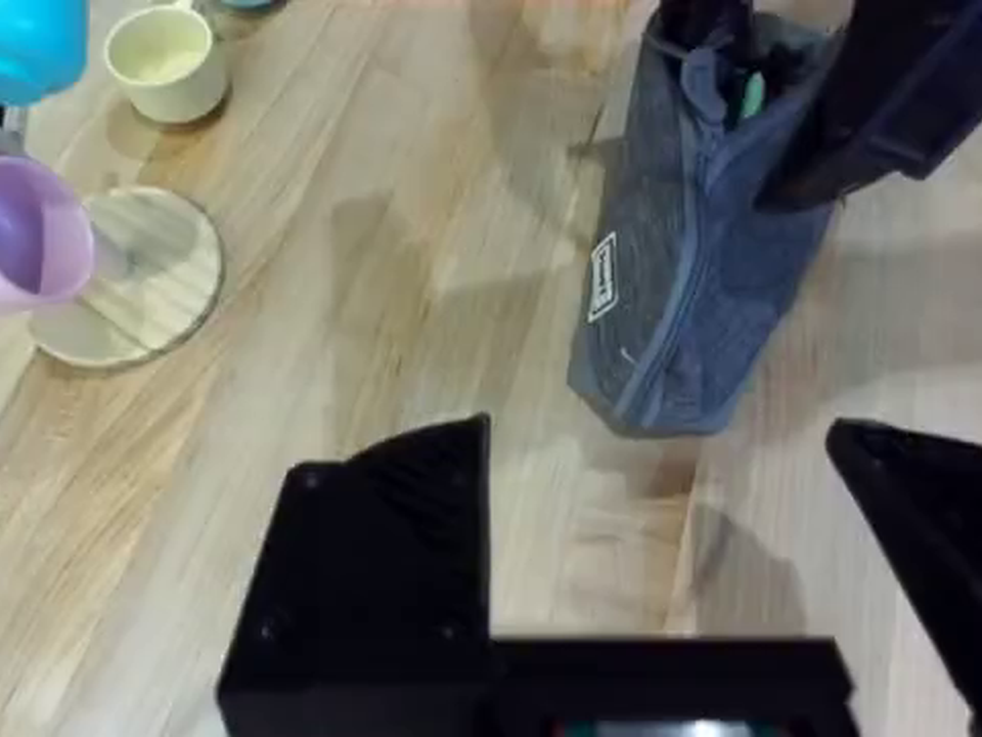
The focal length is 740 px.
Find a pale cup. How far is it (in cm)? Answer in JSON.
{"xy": [168, 60], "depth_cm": 40.7}
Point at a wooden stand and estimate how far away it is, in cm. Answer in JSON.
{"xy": [158, 297], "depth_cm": 36.3}
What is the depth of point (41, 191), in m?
0.293
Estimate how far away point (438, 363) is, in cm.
35.8
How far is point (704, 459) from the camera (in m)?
0.339
